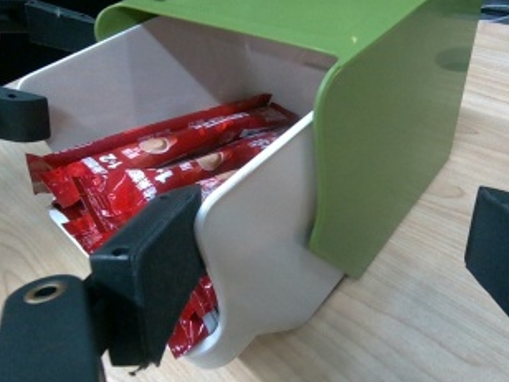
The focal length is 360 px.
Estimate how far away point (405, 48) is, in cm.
13.3
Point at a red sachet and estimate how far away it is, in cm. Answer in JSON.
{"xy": [147, 154], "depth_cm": 17.3}
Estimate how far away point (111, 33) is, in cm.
17.9
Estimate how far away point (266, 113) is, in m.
0.216
